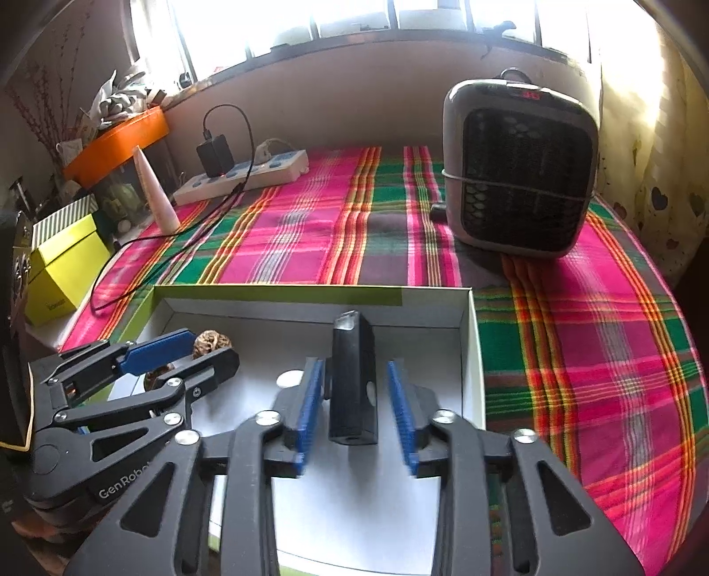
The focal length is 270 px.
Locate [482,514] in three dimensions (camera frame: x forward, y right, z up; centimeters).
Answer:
(4.0, 2.8, -4.7)

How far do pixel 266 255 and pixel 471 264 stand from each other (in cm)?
17.6

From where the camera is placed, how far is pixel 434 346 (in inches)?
5.93

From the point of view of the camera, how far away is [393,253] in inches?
8.46

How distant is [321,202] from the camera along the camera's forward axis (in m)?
0.294

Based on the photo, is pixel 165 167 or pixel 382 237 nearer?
pixel 382 237

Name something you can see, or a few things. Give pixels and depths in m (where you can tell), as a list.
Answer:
- yellow-green box (61,269)
- grey fan heater (518,172): 0.139 m

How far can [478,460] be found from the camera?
0.057 m

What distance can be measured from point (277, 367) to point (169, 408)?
0.251 ft

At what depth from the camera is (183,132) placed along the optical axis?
0.436m

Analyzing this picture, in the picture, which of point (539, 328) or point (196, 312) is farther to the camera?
point (196, 312)

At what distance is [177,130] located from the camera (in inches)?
16.95

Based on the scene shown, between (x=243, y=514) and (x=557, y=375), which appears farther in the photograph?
(x=557, y=375)

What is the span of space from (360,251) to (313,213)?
87 mm

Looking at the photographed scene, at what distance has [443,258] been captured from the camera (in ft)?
0.661

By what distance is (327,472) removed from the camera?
0.374 ft

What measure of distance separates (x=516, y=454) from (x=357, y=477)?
8.1 cm

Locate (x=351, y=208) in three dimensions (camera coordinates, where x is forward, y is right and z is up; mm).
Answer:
(271, -1, 91)
